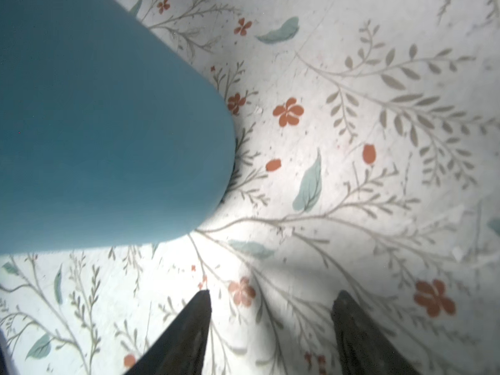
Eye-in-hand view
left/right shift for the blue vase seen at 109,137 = 5 cm left
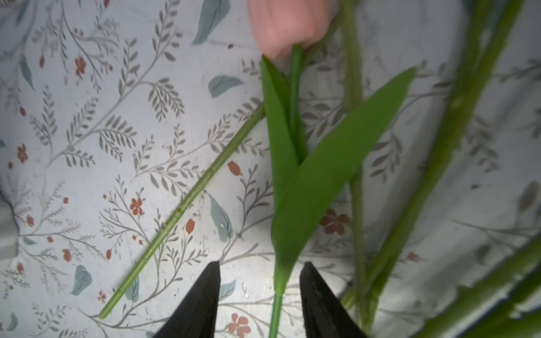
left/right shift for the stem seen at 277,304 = 1 cm right
